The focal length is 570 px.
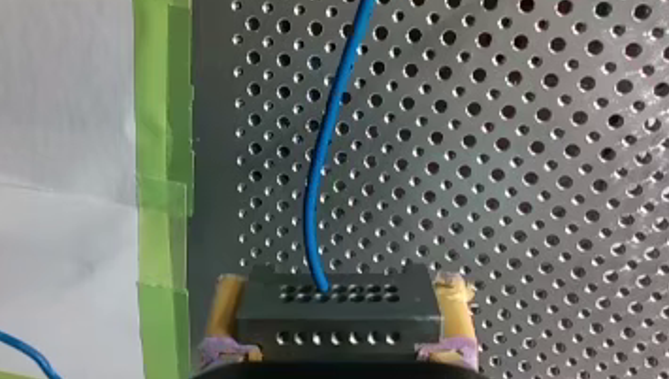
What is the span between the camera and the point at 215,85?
369mm

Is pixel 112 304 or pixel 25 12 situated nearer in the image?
pixel 25 12

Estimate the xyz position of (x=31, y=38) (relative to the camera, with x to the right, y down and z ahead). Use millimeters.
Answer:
(-202, -100, 383)

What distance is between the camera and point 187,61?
1.200 feet

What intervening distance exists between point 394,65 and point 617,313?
0.218m

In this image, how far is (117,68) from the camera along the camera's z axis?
37.9 cm

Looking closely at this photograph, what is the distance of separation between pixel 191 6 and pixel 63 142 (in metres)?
0.143

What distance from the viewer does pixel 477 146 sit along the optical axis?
34.8 cm

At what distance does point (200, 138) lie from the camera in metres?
0.388

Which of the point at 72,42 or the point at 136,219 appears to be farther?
the point at 136,219

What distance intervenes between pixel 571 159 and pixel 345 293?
0.279m

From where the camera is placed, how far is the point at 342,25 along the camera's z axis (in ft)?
1.095

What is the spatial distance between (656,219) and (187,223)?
311mm

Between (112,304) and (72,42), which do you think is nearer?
(72,42)

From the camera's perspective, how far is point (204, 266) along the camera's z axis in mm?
427

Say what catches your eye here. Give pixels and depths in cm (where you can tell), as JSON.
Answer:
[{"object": "green tape", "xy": [163, 161], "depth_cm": 39.9}, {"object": "table", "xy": [515, 206], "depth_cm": 35.7}, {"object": "blue cable", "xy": [319, 159]}, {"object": "dark connector", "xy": [328, 334], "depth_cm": 9.2}]

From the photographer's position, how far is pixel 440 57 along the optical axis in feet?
1.075

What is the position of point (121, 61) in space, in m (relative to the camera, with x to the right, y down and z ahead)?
(-0.139, -0.084, 0.376)
